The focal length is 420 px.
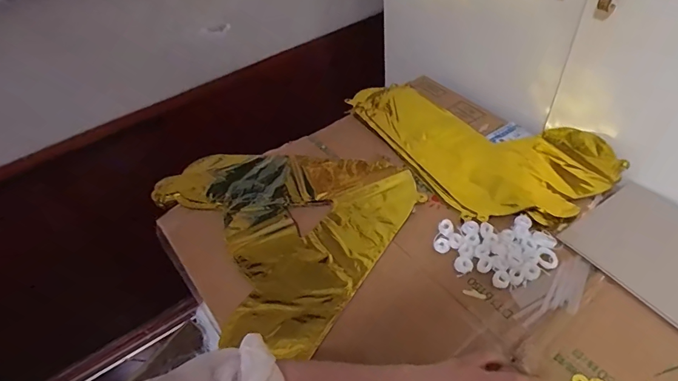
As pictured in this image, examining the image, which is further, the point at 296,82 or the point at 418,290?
the point at 296,82

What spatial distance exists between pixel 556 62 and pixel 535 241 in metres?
0.286

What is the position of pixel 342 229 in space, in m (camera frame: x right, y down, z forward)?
(0.005, 0.056, 0.600)

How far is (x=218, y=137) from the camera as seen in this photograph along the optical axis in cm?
107.8

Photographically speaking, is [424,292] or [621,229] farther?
[621,229]

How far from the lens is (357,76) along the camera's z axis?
3.864 ft

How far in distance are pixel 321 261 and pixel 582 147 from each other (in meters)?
0.431

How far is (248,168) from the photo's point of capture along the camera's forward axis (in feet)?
2.290

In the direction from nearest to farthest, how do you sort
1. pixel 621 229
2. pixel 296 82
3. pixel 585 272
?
pixel 585 272
pixel 621 229
pixel 296 82

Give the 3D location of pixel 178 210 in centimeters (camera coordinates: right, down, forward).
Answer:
(-26.1, 3.3, 68.3)

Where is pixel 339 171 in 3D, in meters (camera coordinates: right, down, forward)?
(0.001, -0.031, 0.672)

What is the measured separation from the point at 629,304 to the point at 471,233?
19.6 centimetres

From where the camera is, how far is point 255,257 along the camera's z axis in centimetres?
58.8

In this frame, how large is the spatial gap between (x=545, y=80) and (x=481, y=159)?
0.162 metres

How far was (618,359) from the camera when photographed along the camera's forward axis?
45.6cm

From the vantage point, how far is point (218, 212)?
2.139ft

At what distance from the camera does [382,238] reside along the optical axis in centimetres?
58.2

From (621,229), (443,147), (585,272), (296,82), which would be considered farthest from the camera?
(296,82)

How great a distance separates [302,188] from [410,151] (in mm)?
194

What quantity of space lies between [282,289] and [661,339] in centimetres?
44.1

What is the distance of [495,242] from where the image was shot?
558 mm

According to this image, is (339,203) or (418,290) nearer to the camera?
(418,290)

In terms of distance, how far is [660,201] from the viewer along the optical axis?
581mm
